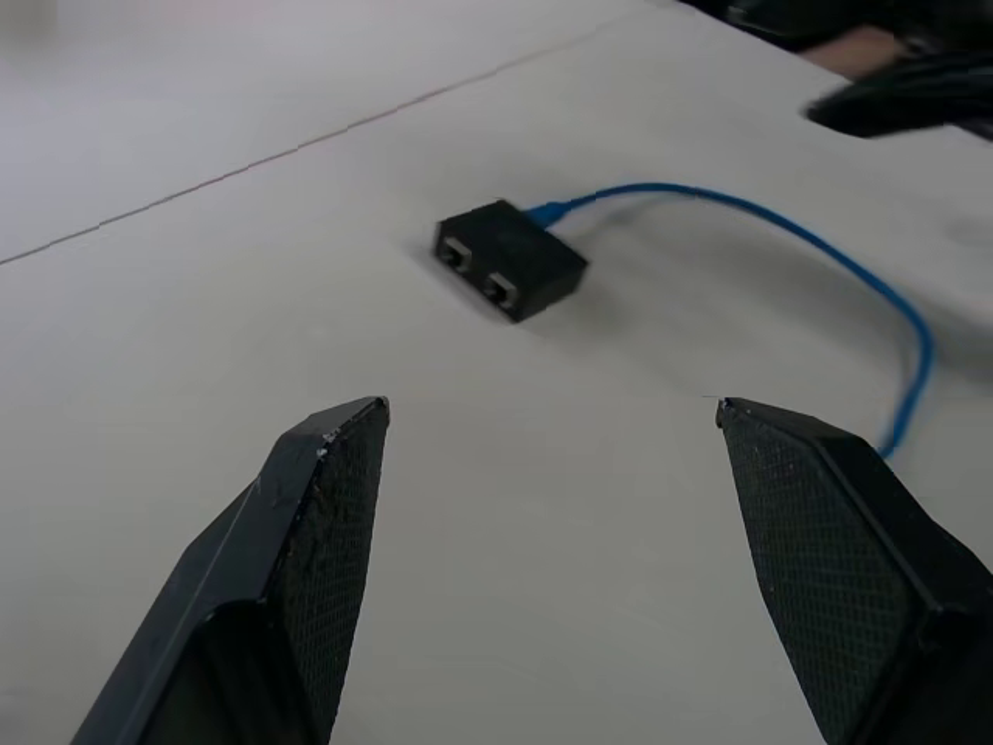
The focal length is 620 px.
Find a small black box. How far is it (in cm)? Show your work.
Position in the image: (494, 247)
Edge pixels: (456, 216), (560, 299)
Size in pixels = sqrt((560 - 456)^2 + (299 - 216)^2) = 133 px
Physical size: about 5.8 cm
Depth = focal length * physical size / size in pixels = 620 * 5.8 / 133 = 27.0 cm
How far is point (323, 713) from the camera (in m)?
0.068
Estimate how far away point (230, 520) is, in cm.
6.5
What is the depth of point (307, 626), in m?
0.065
